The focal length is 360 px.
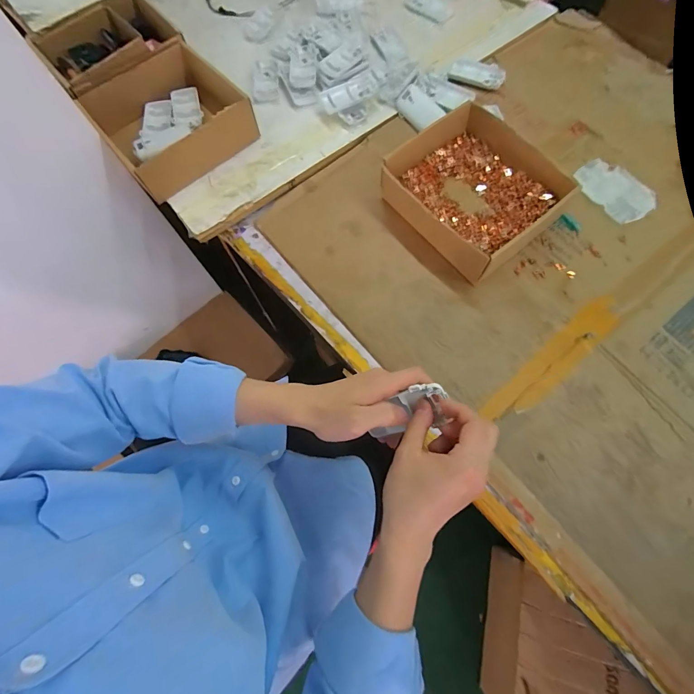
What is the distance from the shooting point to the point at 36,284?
2.191ft

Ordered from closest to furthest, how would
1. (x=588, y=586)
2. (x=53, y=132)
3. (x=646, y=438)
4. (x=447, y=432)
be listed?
(x=447, y=432) → (x=588, y=586) → (x=646, y=438) → (x=53, y=132)

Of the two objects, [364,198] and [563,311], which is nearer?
[563,311]

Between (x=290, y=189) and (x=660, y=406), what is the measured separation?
59.0cm

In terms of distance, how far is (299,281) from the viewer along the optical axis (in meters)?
0.55

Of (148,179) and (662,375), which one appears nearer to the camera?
(662,375)

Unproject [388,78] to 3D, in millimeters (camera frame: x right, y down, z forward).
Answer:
(71, -457, 613)

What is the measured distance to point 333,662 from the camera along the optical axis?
1.059ft

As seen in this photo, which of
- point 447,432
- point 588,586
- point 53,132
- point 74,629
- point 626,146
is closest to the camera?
point 74,629

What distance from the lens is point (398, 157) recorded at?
50.9cm

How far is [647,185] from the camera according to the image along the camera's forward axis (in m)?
0.54

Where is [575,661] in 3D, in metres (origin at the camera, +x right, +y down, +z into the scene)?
(0.437, 0.601, 0.690)

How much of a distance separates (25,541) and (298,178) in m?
0.54

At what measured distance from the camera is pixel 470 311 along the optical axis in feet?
1.62

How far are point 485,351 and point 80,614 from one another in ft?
1.50

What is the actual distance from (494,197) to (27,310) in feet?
2.79

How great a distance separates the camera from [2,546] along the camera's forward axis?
0.763ft

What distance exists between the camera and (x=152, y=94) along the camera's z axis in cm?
60.1

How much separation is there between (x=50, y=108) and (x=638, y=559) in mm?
885

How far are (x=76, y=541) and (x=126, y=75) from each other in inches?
25.92

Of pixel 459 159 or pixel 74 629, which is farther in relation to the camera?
pixel 459 159

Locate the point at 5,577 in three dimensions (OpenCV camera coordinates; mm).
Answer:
(-206, 139, 218)

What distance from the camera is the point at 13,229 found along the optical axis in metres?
0.59
